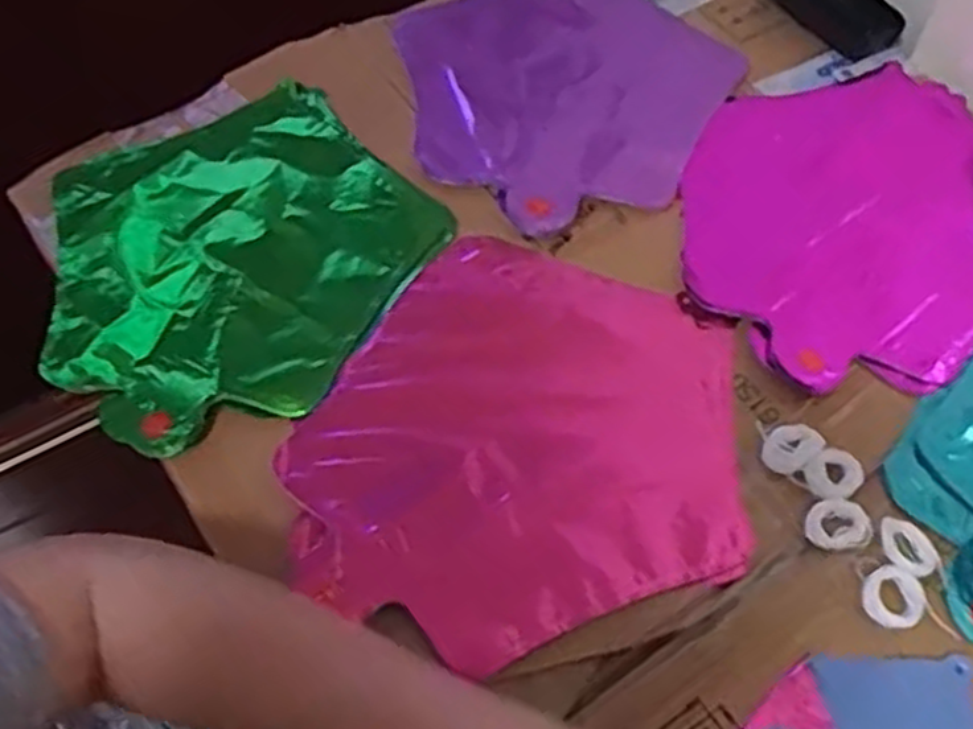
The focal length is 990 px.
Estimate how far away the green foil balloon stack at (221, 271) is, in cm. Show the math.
Opposite edges: (324, 92), (50, 385)
Real size: about 24.0 cm
Apparent size = sqrt((324 - 50)^2 + (385 - 92)^2) = 401 px
Depth = focal length * real size / apparent size = 990 * 24.0 / 401 = 59.3 cm
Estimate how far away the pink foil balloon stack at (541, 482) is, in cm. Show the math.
Opposite edges: (273, 463), (736, 463)
Real size: about 24.5 cm
Apparent size = 736 - 273 = 463 px
Depth = focal length * real size / apparent size = 990 * 24.5 / 463 = 52.4 cm
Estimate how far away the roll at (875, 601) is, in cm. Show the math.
Opposite edges: (861, 598), (926, 598)
Real size: about 3.1 cm
Apparent size = 926 - 861 = 65 px
Depth = focal length * real size / apparent size = 990 * 3.1 / 65 = 47.2 cm
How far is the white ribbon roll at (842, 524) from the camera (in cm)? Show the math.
Opposite edges: (803, 527), (872, 527)
Real size: about 3.5 cm
Apparent size = 872 - 803 = 69 px
Depth = focal length * real size / apparent size = 990 * 3.5 / 69 = 50.2 cm
